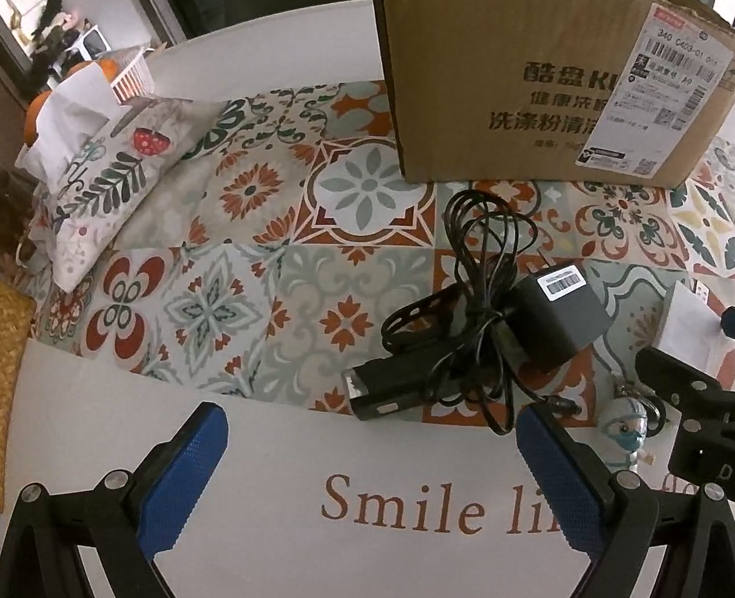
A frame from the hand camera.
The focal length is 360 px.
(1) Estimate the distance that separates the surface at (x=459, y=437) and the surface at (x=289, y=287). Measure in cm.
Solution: 13.1 cm
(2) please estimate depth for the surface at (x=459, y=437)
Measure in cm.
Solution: 16.4 cm
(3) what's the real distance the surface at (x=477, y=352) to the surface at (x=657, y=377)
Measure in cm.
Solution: 9.1 cm
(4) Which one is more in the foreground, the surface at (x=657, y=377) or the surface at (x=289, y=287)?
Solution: The surface at (x=657, y=377)
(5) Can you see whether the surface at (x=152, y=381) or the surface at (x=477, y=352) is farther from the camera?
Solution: The surface at (x=152, y=381)
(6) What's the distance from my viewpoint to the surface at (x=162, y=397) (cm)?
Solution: 19.8 cm
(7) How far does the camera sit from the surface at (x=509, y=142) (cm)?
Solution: 18.8 cm
